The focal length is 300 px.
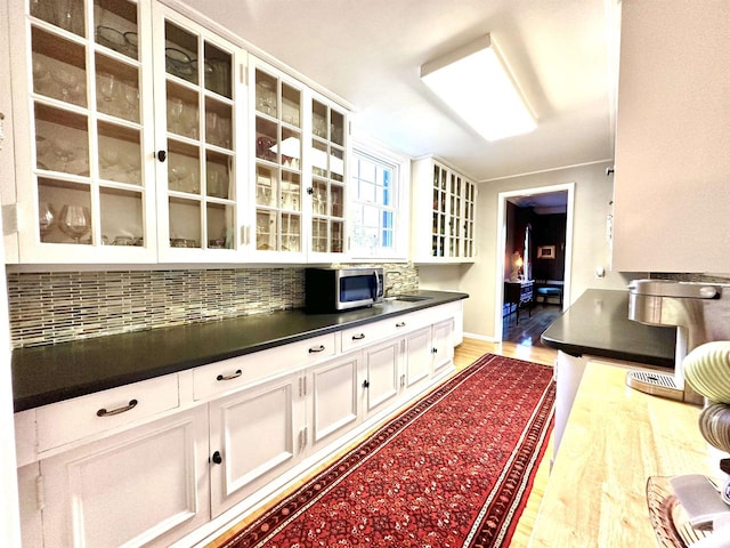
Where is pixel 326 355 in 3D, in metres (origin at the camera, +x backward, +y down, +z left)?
(-1.66, 0.45, 0.21)

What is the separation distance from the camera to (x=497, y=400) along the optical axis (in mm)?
2479

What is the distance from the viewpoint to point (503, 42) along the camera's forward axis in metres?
1.53

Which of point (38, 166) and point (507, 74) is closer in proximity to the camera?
point (38, 166)

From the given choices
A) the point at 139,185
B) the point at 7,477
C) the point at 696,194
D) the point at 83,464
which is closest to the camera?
the point at 696,194

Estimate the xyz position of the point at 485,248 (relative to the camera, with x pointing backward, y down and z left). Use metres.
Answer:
(-4.33, -0.37, -1.75)

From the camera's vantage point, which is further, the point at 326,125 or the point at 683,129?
the point at 326,125

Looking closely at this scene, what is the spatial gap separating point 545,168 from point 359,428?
3.72 metres

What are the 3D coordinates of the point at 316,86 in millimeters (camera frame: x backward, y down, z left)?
(-1885, -1189, 307)

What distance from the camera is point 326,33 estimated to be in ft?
4.85

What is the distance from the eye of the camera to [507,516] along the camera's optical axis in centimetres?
137

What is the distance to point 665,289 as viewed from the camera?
2.80ft

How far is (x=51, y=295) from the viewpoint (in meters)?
1.24

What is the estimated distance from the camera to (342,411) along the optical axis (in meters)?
1.84

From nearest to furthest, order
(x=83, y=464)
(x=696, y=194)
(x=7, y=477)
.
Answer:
(x=696, y=194) → (x=7, y=477) → (x=83, y=464)

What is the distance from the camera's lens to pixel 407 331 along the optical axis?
2.35 metres

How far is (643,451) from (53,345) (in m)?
1.97

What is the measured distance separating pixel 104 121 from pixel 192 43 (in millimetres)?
572

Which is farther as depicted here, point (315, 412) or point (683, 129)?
point (315, 412)

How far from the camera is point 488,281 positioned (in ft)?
14.1

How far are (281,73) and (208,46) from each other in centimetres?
40

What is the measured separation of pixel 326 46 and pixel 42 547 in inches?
88.8

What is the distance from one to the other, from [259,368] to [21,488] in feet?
2.39
